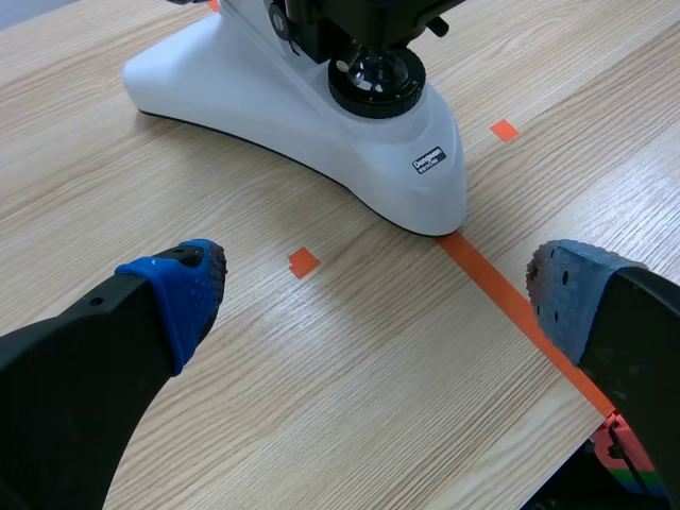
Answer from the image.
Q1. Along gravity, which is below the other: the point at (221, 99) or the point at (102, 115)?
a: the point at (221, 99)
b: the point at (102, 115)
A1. b

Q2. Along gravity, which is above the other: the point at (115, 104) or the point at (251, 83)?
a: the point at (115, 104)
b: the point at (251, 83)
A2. b

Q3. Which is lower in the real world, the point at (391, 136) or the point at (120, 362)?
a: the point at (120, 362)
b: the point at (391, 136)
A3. b

